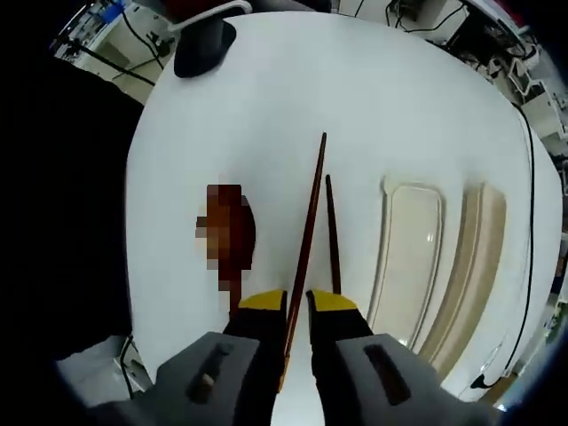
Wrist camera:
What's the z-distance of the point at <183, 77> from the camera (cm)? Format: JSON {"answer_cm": 12.9}
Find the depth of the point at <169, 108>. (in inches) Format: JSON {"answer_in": 5.4}
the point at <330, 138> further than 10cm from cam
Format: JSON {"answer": true}
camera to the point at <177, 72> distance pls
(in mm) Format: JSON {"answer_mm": 123}
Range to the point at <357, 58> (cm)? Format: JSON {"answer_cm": 12.8}
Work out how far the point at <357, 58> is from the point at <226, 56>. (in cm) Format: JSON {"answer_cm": 12.9}
